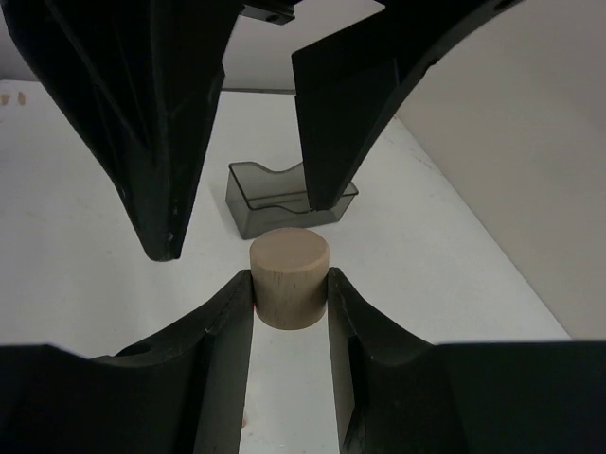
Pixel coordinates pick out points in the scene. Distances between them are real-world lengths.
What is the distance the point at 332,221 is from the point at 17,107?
46.4 centimetres

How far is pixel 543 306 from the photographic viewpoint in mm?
557

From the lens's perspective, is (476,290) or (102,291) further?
(476,290)

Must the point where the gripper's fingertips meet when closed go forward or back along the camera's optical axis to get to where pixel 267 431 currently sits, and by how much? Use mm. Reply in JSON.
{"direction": "forward", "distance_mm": 193}

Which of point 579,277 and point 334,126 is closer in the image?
point 334,126

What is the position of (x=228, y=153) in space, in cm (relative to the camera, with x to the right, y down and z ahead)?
(-11.7, -11.7, 57.5)

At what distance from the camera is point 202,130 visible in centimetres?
9.4

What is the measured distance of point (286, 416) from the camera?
35.6 centimetres

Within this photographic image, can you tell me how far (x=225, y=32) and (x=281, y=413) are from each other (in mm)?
353

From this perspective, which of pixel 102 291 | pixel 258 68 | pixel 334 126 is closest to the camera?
pixel 334 126

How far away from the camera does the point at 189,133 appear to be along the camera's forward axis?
0.303 ft

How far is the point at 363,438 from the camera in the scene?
0.072 m

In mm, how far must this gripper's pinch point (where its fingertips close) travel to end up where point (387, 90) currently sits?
86

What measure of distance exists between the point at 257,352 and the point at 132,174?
31.6cm

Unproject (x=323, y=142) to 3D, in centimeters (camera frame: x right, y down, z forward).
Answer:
(0.9, -4.2, 17.9)

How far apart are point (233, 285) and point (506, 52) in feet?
2.030

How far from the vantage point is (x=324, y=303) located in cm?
14.7

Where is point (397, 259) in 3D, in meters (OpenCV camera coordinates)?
(0.131, 0.043, 0.533)

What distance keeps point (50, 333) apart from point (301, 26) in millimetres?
662

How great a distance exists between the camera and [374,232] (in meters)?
0.556

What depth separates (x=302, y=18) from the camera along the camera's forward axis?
71.0 centimetres

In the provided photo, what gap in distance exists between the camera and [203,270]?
432 mm

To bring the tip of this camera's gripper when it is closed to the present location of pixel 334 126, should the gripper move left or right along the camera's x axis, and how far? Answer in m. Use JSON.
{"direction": "right", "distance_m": 0.019}

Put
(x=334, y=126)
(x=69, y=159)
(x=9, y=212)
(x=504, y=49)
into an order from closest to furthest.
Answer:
(x=334, y=126)
(x=9, y=212)
(x=69, y=159)
(x=504, y=49)

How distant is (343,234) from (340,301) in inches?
16.94

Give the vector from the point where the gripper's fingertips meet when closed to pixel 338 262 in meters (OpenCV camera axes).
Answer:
(0.050, 0.024, 0.350)

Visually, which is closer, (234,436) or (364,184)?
(234,436)
